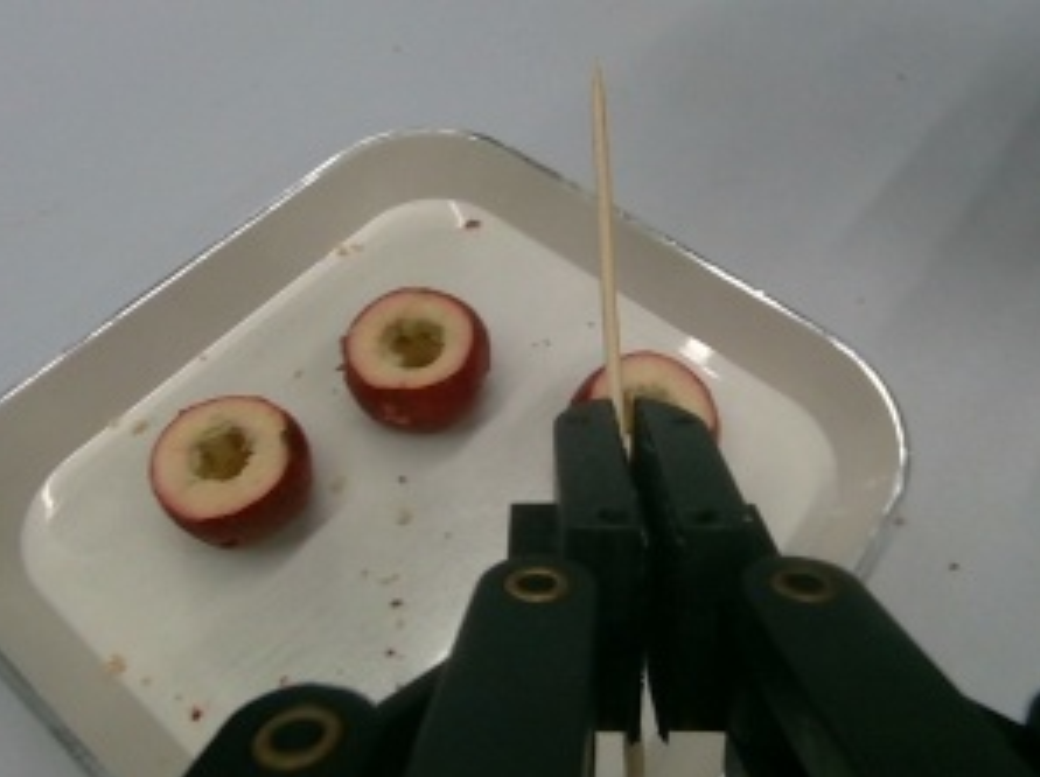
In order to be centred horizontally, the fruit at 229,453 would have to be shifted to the right.
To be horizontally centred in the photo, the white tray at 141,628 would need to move right.
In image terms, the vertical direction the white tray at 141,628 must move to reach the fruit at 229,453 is up.
